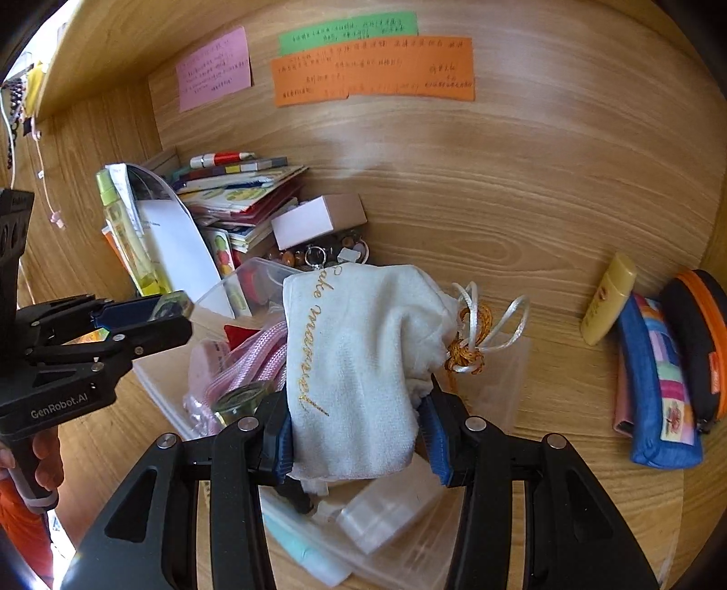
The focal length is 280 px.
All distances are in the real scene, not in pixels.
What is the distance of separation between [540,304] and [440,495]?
0.849ft

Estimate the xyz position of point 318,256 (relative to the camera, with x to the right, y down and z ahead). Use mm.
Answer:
(-40, -45, 274)

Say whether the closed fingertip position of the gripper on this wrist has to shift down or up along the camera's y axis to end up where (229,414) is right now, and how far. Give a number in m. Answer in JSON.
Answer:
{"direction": "down", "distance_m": 0.026}

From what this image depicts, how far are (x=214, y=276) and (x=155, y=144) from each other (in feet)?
1.002

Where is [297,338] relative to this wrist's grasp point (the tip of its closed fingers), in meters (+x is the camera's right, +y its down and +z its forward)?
(-0.023, -0.023, -0.032)

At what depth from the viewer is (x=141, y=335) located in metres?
0.115

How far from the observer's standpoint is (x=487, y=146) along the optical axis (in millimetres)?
208

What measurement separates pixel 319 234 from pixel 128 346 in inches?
7.44

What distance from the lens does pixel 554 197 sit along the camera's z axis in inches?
8.15

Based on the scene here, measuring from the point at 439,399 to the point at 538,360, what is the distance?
206mm

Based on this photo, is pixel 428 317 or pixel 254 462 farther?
pixel 428 317

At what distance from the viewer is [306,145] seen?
0.275 meters

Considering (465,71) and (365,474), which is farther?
(465,71)

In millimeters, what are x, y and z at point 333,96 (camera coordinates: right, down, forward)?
(-26, -206, 227)

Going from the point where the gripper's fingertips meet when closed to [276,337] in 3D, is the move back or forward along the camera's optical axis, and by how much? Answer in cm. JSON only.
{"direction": "forward", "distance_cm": 6.3}

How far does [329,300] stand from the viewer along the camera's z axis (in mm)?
106

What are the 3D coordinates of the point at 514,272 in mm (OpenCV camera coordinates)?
(170, -31, 274)

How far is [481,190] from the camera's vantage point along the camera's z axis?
0.238 metres

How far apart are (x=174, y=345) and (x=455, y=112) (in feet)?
0.923

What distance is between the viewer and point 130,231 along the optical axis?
0.851 feet

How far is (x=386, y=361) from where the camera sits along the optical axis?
0.088 meters

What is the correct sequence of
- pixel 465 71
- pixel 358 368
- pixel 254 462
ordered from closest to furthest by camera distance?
1. pixel 254 462
2. pixel 358 368
3. pixel 465 71

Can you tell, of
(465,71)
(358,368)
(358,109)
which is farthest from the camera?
(358,109)

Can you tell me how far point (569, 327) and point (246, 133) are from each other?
45.2cm

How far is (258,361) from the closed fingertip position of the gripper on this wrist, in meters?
0.088

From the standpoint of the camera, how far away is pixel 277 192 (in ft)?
0.897

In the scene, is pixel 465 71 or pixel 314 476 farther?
pixel 465 71
